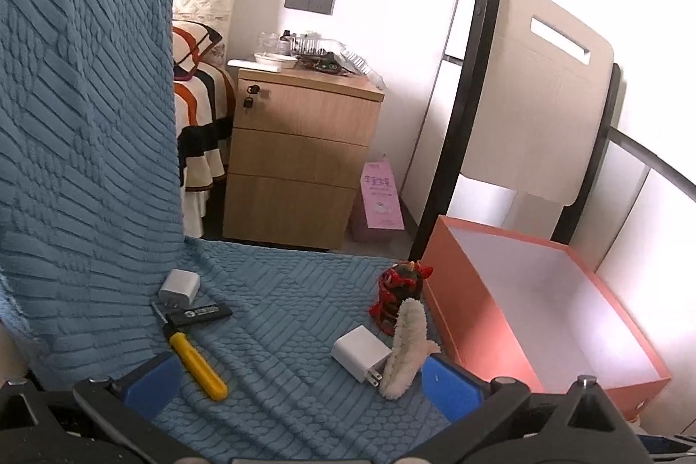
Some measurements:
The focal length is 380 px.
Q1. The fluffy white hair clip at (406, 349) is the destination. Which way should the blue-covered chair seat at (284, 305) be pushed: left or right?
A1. right

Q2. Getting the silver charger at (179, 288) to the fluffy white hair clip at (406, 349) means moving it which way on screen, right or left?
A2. right

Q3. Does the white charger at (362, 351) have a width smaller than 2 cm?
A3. no

